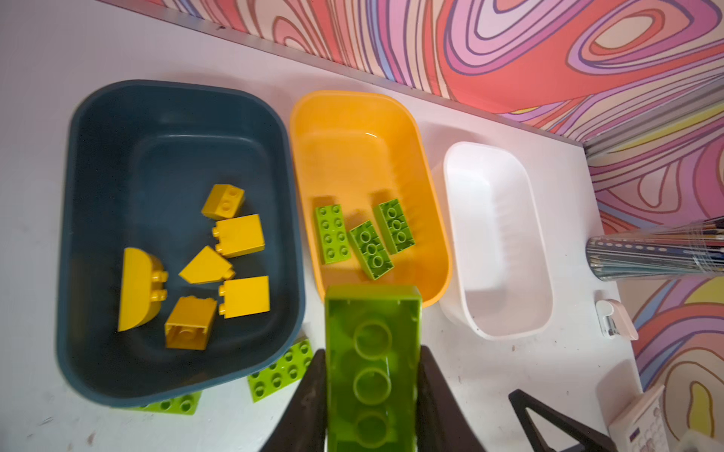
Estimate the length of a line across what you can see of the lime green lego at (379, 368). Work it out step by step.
Real span ≈ 2.9 cm
Edges: (327, 368), (417, 368)
Span in pixels = 417 − 327 = 90 px
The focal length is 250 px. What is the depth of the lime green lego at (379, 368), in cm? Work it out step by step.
Depth = focal length × real span ÷ span in pixels = 250 × 2.9 ÷ 90 = 8.1 cm
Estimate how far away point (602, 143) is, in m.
0.606
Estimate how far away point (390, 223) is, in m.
0.333
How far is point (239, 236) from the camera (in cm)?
25.0
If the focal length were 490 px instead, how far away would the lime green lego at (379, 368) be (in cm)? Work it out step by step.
Depth = focal length × real span ÷ span in pixels = 490 × 2.9 ÷ 90 = 15.8 cm
